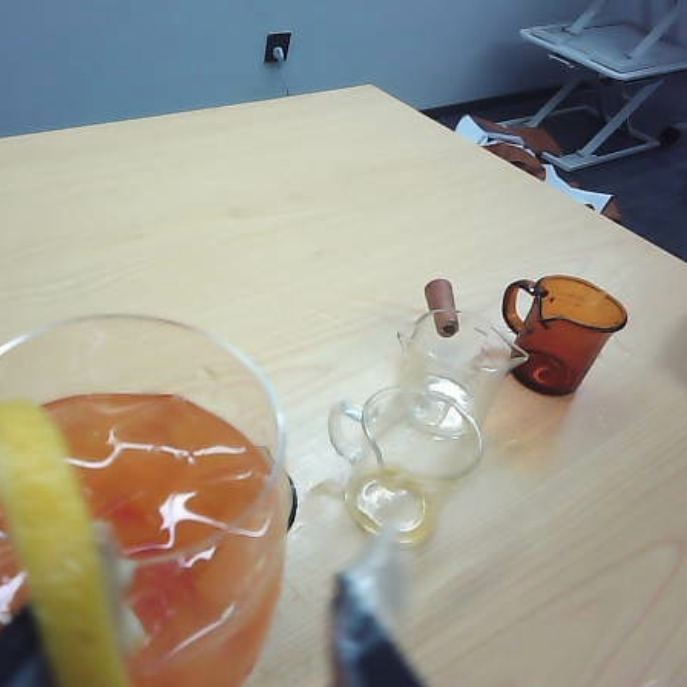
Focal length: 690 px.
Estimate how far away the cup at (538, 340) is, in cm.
45.2
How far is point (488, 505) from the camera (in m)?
0.388
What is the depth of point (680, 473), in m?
0.429
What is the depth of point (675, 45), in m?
2.927
